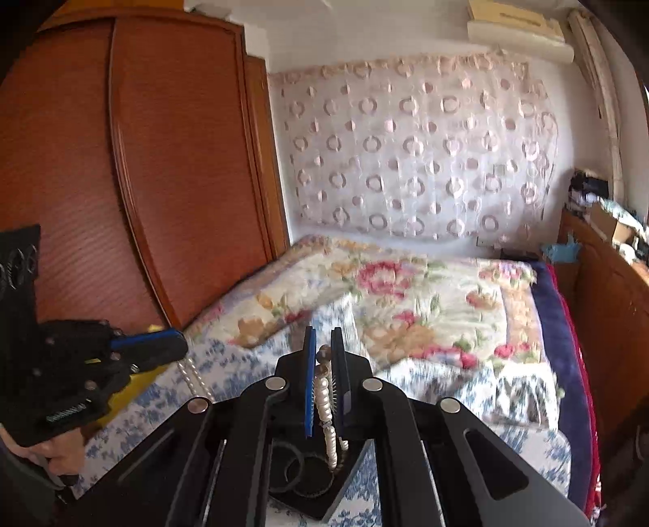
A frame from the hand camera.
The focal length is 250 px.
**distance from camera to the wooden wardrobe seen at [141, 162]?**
2.2 feet

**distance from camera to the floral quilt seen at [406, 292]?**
3.3 feet

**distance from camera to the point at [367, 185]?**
6.4 feet

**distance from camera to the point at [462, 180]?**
5.2 feet

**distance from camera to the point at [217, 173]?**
3.3 feet

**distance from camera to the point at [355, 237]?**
7.3 feet

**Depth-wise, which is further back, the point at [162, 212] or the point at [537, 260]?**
The point at [537, 260]

